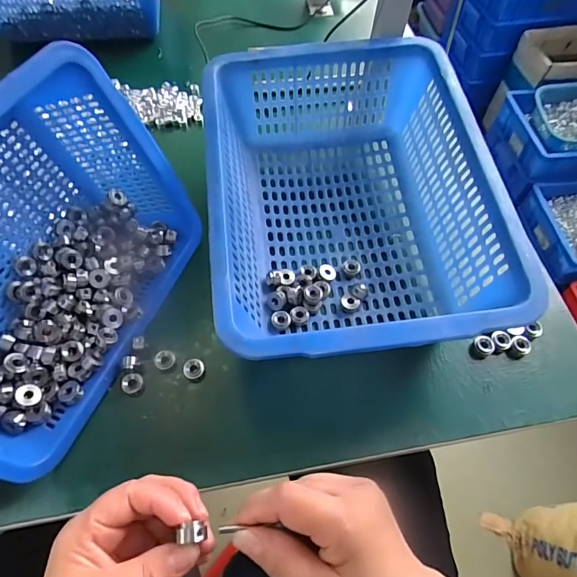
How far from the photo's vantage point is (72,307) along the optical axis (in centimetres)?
41.9

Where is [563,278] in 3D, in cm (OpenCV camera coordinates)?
(84.1, -2.9, 127.5)

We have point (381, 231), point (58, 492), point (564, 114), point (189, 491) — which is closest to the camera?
point (189, 491)

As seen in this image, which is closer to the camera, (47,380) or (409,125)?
(47,380)

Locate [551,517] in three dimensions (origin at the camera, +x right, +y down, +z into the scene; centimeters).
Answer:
(58.4, 50.8, 92.8)

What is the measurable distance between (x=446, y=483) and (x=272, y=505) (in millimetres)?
1087

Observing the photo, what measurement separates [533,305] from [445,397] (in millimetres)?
127

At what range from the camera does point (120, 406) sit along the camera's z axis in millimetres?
394

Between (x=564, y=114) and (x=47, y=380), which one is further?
(x=564, y=114)

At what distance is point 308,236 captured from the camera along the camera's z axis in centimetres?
50.2

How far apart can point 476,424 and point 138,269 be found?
1.222 ft

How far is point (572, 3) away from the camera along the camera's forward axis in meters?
1.474

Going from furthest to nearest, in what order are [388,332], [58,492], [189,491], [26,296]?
1. [26,296]
2. [58,492]
3. [388,332]
4. [189,491]

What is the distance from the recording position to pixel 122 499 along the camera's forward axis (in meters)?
0.262

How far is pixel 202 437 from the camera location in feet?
1.320

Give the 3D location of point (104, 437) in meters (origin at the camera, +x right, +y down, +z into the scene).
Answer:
(-0.169, 0.138, 0.384)

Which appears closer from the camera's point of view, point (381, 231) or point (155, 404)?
point (155, 404)

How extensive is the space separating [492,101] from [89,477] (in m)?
1.889

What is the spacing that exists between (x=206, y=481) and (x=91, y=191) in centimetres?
32.0

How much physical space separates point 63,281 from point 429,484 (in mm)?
450

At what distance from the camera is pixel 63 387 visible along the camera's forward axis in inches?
15.07

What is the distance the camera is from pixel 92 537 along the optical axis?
25.3 centimetres

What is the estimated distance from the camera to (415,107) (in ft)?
1.669
